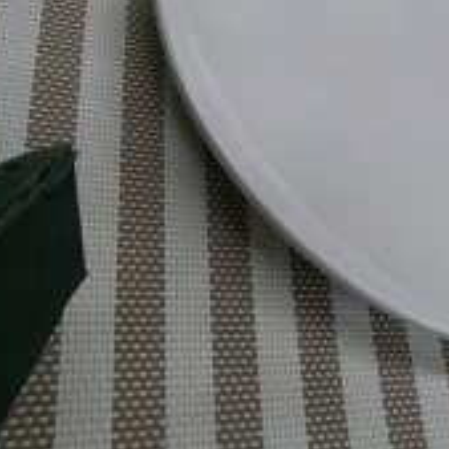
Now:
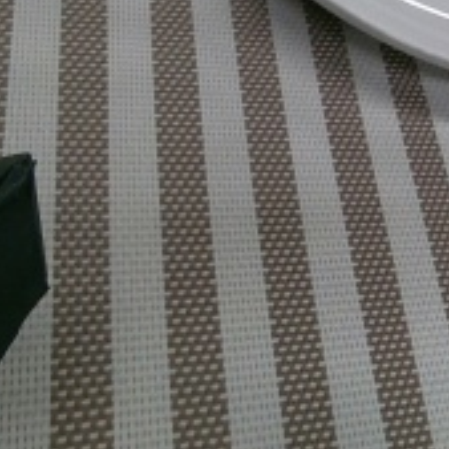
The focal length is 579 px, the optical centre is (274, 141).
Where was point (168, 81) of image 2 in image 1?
[132, 326]
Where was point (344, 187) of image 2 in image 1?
out of view
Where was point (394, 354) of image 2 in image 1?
out of view
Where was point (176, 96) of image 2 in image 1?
[139, 347]
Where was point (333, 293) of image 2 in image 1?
out of view
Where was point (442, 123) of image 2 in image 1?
[419, 363]
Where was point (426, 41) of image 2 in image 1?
[414, 290]
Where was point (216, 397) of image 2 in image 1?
out of view
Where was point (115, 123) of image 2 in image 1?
[66, 387]
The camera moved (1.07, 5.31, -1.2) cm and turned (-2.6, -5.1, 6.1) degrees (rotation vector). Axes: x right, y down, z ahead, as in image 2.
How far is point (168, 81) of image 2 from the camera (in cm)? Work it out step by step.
Match in image 1: (132, 326)
Lens distortion: small
Corrected for the turn = (132, 326) rotated by (2.6, 5.1, -6.1) degrees = (205, 306)
Disparity in y = 306 − 81 = 225 px
Pixels from centre = 306 − 141 = 165 px
Depth = (focal length × move down − pixels from centre × move ahead) ÷ disparity = (579 × 5.31 − 165 × (-1.2)) ÷ 225 = (3074.49 − (-198)) ÷ 225 = 3272.49 ÷ 225 = 14.5 cm
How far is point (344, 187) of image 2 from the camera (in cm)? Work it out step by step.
Match in image 1: out of view, so can't triangulate
Depth ≈ 14.7 cm
